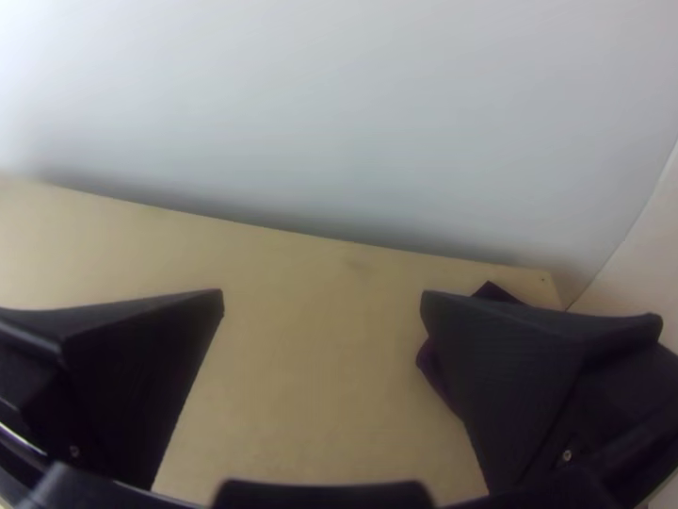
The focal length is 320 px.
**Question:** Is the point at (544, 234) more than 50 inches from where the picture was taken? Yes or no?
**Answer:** No.

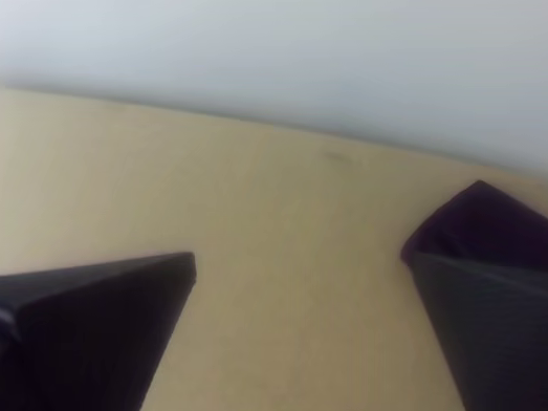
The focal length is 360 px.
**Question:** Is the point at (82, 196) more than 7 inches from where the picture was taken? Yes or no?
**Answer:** Yes.

